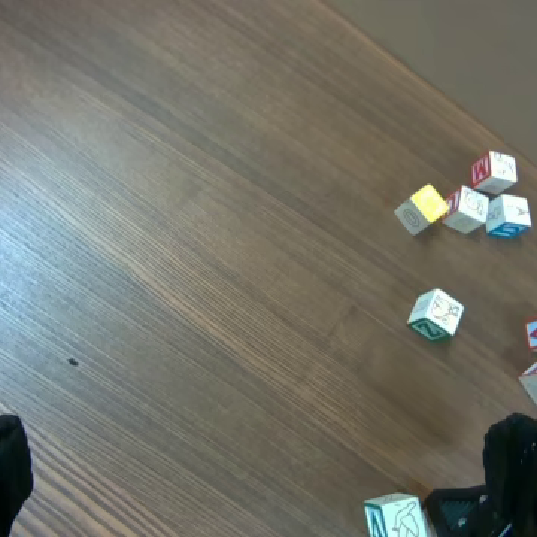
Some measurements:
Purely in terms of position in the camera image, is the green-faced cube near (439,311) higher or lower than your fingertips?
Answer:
In the camera image, the green-faced cube near (439,311) appears higher than the fingertips.
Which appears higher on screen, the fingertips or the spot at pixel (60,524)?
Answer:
The fingertips are higher in the photo.
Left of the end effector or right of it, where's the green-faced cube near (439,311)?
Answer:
From what I can see, right.
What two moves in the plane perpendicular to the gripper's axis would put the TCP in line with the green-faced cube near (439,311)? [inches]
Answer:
Go 5.7 inches to the right and 5.4 inches down.
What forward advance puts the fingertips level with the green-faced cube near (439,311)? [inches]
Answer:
About 10.9 inches, forward only.
